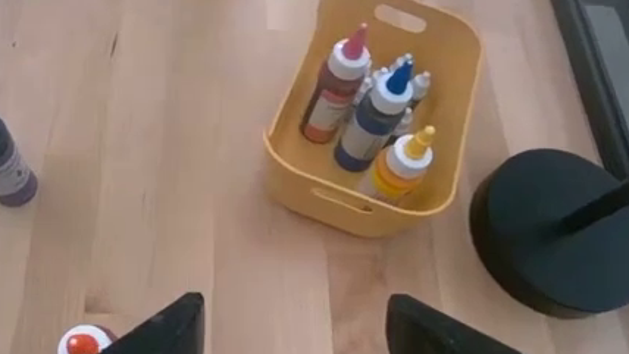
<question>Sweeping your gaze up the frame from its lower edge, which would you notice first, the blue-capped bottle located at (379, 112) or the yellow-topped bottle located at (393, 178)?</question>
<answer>The yellow-topped bottle</answer>
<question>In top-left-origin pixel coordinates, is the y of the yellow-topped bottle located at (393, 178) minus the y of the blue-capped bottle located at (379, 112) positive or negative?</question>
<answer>Positive</answer>
